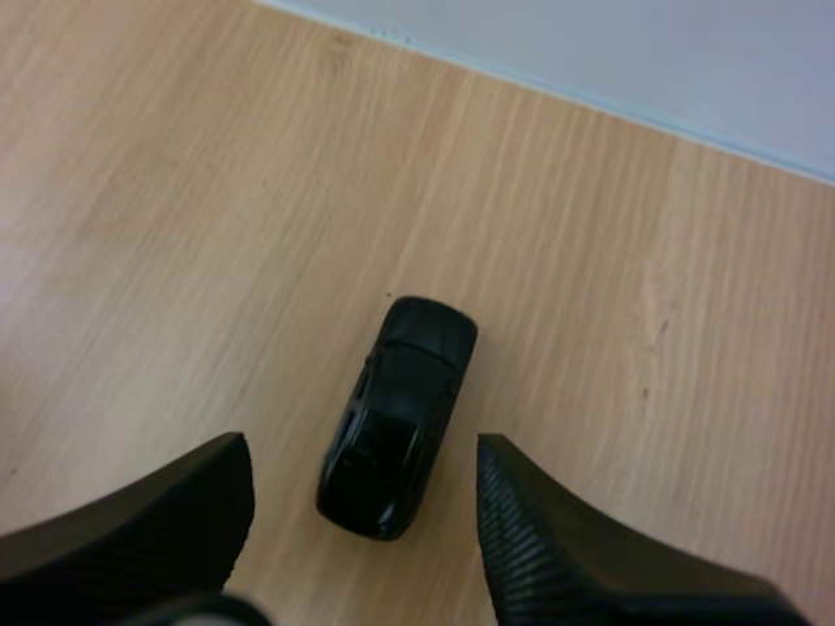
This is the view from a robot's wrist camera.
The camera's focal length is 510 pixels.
Guess how far the small black toy car is from the lens.
[A] 189 mm
[B] 133 mm
[C] 267 mm
[D] 378 mm
[B] 133 mm
Guess how far the wooden table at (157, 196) is from the lens.
[A] 172 mm
[B] 351 mm
[C] 716 mm
[A] 172 mm
Estimate the physical length of the small black toy car from the picture.
[A] 66 mm
[B] 43 mm
[A] 66 mm
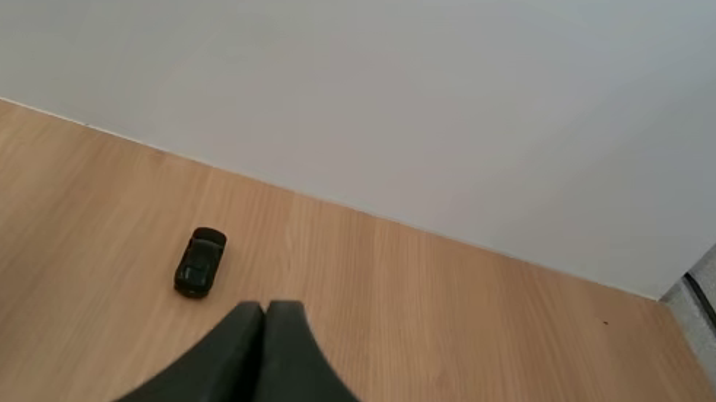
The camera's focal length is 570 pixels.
Guess how far the car is from the lens.
[A] 417 mm
[B] 595 mm
[A] 417 mm
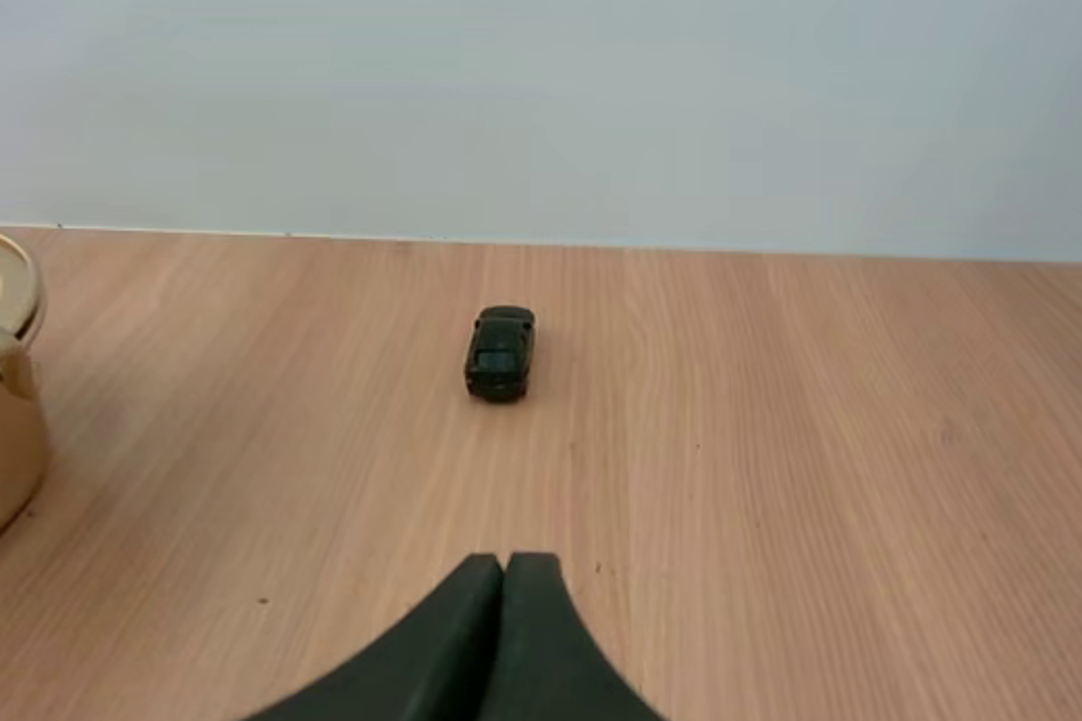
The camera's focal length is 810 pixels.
Guess how far the car is from the lens.
[A] 742 mm
[B] 1535 mm
[C] 3176 mm
[D] 359 mm
[D] 359 mm
